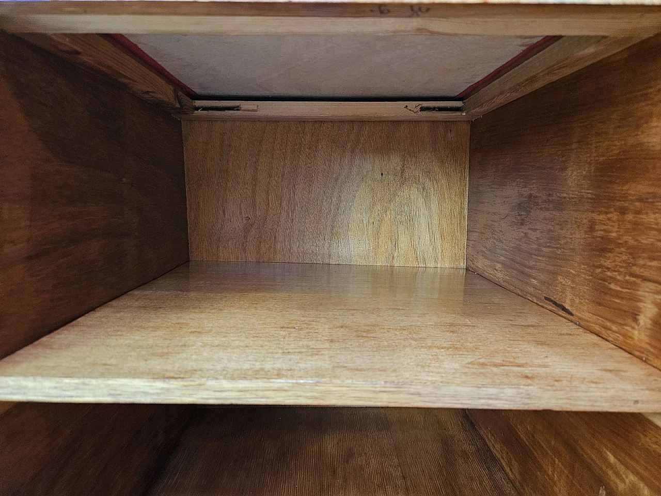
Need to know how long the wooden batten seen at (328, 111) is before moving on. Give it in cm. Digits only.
39.0

